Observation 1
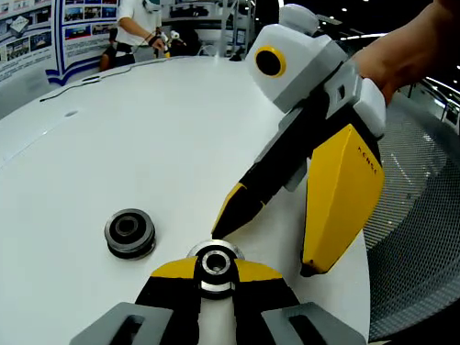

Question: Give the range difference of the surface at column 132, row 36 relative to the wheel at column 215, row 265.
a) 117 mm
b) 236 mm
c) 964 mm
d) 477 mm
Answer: c

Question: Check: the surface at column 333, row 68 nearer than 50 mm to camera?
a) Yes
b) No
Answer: b

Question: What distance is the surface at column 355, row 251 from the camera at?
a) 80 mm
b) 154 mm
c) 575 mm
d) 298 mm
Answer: b

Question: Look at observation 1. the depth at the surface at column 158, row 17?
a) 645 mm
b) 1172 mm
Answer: b

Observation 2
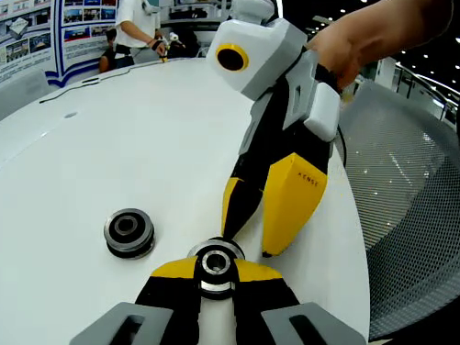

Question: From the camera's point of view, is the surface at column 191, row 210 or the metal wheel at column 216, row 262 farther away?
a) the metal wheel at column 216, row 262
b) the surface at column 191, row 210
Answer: b

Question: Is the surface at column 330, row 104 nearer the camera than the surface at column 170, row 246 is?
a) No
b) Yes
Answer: b

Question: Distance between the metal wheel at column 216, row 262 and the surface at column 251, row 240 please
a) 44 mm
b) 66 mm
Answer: a

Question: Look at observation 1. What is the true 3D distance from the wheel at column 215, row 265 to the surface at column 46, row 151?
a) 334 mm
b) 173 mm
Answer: a

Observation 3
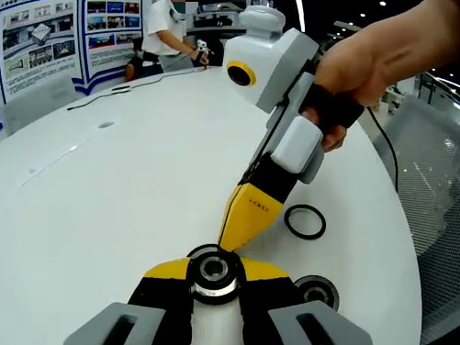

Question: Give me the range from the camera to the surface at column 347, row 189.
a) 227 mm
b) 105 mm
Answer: a

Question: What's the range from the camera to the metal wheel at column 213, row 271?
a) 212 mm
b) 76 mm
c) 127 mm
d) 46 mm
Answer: c

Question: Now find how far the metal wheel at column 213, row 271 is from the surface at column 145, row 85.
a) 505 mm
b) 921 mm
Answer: b

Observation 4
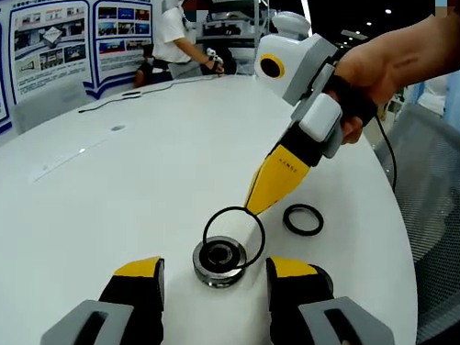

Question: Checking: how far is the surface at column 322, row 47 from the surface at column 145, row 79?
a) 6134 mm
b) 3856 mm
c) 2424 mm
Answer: c

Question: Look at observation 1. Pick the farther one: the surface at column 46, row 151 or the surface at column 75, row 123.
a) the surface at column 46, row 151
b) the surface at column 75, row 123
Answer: b

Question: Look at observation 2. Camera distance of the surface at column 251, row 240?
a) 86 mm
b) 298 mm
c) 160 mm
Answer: c

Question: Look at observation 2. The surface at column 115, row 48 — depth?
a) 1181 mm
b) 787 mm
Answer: a

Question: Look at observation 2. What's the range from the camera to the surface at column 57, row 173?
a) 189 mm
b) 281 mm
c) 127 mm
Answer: a

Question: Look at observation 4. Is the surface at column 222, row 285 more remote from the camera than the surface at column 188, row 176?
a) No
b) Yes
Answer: a

